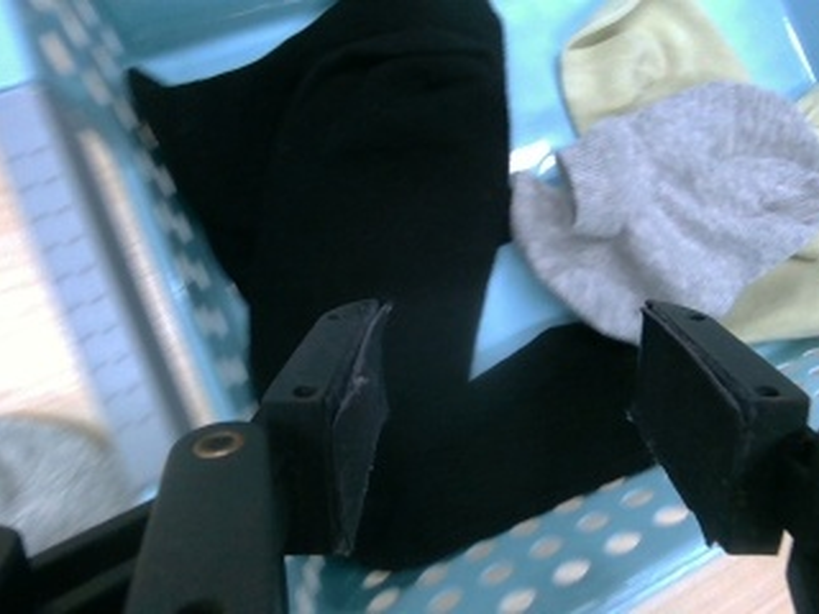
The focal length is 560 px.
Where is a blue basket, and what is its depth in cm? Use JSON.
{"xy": [587, 556], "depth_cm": 13.7}
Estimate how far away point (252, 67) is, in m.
0.165
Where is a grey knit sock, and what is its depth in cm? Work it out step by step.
Pixel: (694, 198)
Opposite edges: (619, 119), (736, 295)
Span in pixels = √((736 - 619)² + (295 - 119)²) = 211 px
True span ≈ 7.7 cm
Distance = focal length · true span / span in pixels = 560 · 7.7 / 211 = 20.4 cm
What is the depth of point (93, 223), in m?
0.105
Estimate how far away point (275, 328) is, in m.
0.172
